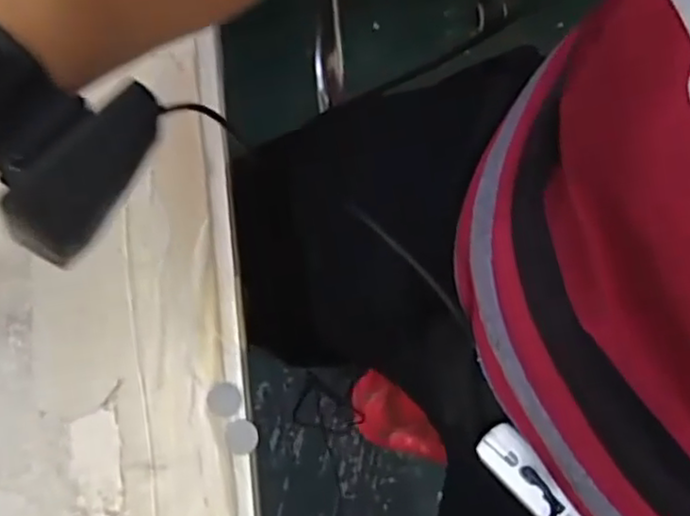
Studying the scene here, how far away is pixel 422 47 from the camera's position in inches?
48.52

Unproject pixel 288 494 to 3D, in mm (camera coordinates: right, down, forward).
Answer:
(-87, 369, 1047)

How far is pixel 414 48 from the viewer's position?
1.23 m

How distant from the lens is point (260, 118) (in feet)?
3.73

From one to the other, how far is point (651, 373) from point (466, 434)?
0.622 ft

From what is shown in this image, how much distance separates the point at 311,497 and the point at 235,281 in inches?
30.34

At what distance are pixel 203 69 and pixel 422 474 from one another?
2.819 ft

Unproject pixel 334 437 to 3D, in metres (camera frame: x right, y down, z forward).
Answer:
(-0.017, 0.287, 1.074)

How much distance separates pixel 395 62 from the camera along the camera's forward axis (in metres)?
1.22

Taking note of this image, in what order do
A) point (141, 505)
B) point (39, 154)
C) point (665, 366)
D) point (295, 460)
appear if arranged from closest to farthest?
point (39, 154)
point (665, 366)
point (141, 505)
point (295, 460)

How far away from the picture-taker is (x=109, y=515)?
1.110 ft

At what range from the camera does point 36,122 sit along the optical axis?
0.752 feet

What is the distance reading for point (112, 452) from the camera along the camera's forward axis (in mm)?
343

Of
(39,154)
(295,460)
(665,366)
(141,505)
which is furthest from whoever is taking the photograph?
(295,460)

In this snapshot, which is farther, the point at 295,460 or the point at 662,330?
the point at 295,460

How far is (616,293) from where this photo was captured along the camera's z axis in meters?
0.27

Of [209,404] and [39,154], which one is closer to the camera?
[39,154]

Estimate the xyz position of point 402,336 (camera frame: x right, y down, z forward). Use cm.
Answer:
(4.3, 5.8, 49.5)

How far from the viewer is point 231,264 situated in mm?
369

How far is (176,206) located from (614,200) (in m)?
0.22

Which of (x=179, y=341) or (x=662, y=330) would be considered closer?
(x=662, y=330)

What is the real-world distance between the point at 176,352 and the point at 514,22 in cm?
106.4

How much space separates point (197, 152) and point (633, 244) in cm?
22.9
